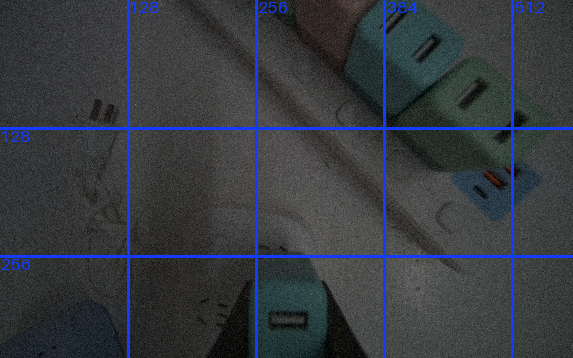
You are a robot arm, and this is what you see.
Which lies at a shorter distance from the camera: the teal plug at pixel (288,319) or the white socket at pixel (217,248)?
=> the teal plug
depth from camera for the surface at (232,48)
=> 0.176 m
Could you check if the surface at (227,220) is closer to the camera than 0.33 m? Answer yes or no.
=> yes
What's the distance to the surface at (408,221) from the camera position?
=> 0.127 m
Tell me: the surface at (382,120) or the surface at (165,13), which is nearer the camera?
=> the surface at (382,120)
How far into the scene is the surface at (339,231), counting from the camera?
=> 0.158 m
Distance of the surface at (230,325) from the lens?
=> 0.067 m
